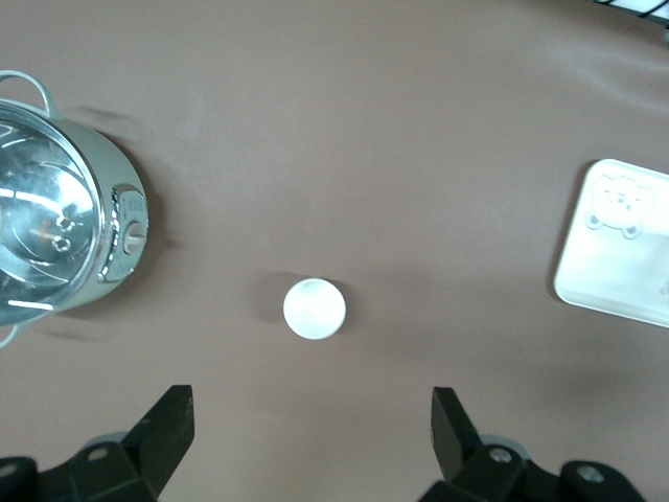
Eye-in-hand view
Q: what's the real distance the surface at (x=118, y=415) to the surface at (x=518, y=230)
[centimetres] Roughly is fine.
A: About 66 centimetres.
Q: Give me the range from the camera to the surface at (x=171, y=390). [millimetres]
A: Close to 146 millimetres.
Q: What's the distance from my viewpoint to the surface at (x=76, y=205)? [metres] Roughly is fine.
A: Looks like 0.52 metres.
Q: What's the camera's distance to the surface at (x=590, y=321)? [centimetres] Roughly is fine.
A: 63 centimetres.
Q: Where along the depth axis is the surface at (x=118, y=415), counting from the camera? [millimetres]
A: Somewhere near 599 millimetres.
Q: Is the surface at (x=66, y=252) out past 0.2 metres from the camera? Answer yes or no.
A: yes
